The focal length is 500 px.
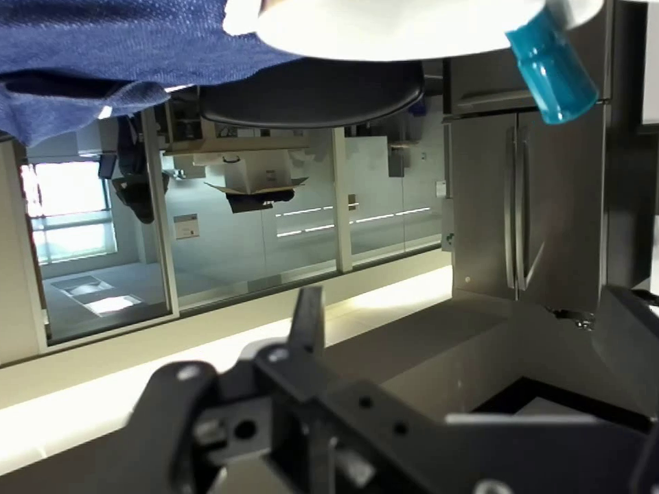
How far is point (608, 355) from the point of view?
146mm

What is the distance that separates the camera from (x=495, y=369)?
3.619 meters

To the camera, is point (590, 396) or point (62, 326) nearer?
point (590, 396)

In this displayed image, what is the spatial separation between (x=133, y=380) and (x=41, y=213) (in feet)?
5.563

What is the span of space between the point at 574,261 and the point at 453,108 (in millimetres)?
1172

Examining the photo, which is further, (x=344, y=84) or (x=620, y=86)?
(x=620, y=86)

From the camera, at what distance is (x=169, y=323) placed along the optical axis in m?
4.038

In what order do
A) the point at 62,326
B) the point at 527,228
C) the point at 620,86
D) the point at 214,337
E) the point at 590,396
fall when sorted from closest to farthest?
1. the point at 620,86
2. the point at 527,228
3. the point at 590,396
4. the point at 62,326
5. the point at 214,337

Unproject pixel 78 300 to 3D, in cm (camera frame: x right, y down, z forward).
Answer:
(-200.6, 42.8, 419.9)

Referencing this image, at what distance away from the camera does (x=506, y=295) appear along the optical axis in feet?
10.286

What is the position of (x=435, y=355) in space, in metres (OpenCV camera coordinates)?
(0.689, 0.706, 3.231)

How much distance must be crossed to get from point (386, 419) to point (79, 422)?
12.215 feet

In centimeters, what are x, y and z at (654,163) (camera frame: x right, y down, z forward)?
(188.4, -48.4, 281.0)

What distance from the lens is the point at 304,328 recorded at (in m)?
0.131

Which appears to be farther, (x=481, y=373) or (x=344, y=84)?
(x=481, y=373)

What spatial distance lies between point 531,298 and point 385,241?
10.341 ft

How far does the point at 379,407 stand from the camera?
0.090 metres

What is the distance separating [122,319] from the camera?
4051mm

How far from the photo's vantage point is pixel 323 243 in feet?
17.346

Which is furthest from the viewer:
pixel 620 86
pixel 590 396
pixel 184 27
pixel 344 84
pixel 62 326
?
pixel 62 326

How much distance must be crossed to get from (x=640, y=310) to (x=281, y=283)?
4918mm

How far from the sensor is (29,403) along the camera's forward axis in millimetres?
3496

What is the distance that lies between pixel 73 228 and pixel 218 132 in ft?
5.607
